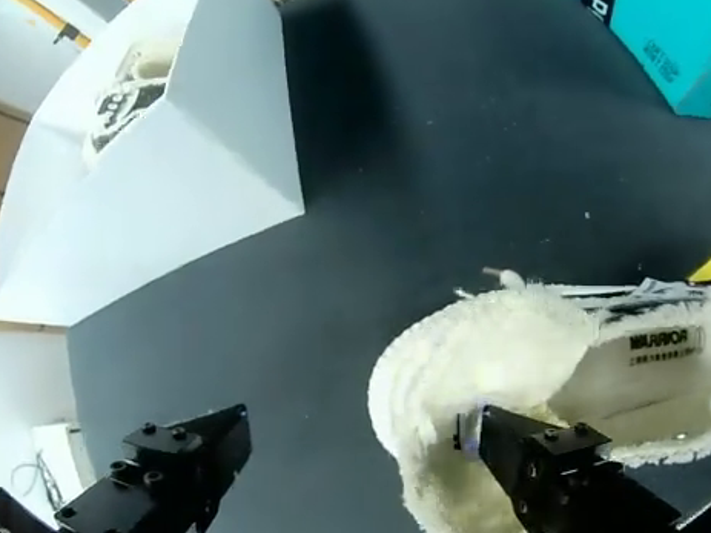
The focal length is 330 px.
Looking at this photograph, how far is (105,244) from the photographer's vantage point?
175 mm

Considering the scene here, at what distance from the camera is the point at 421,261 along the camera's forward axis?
8.00 inches

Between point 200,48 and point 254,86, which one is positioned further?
point 254,86

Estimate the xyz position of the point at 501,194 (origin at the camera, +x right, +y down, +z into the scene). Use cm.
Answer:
(9.6, -5.0, 19.8)

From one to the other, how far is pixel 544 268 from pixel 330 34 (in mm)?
292

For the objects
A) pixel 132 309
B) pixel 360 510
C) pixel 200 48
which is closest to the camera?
pixel 200 48

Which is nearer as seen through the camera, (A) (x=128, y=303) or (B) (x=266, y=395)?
(B) (x=266, y=395)

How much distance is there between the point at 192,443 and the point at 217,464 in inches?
0.46

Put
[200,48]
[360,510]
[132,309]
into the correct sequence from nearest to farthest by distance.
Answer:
[200,48] < [360,510] < [132,309]

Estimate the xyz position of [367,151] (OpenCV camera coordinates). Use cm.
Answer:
(0.9, -8.5, 22.9)

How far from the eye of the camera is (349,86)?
247 mm

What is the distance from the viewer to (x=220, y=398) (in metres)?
0.221

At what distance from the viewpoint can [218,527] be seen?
200 millimetres

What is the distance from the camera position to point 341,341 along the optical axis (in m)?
0.206

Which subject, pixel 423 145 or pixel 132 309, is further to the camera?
pixel 132 309

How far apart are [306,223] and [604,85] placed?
289mm

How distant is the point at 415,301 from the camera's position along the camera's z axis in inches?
7.84

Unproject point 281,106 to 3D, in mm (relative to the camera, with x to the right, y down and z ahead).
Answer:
(-59, -129, 234)

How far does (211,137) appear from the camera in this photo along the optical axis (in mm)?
128

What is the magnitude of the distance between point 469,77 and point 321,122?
126 millimetres

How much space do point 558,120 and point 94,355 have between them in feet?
1.664

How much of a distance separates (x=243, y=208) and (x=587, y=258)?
227 mm

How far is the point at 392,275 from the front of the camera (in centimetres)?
20.6
